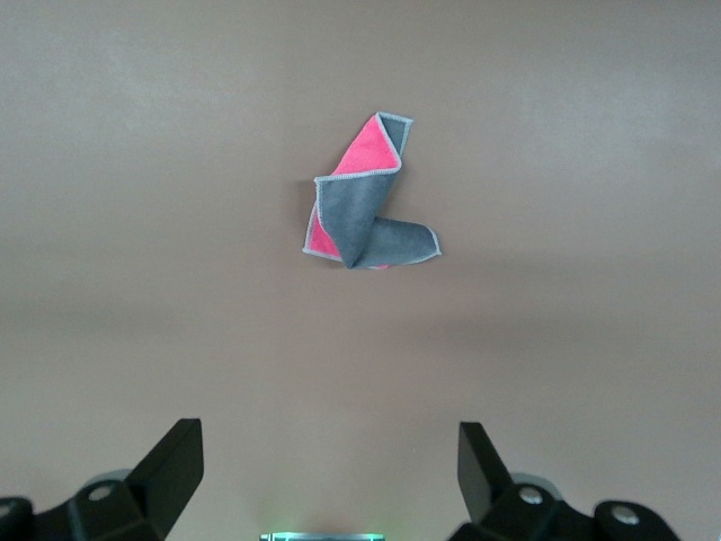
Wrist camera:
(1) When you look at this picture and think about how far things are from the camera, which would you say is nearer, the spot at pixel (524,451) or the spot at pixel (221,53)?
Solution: The spot at pixel (221,53).
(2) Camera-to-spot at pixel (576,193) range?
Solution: 22.2in.
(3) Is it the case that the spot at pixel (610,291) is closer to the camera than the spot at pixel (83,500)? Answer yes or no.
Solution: No.
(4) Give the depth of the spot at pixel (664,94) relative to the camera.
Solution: 21.3in.
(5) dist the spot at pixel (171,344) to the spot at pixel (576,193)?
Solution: 22.5in.
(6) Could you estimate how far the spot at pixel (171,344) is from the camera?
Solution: 23.0in.
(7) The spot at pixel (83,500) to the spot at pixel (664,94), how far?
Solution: 26.8in.
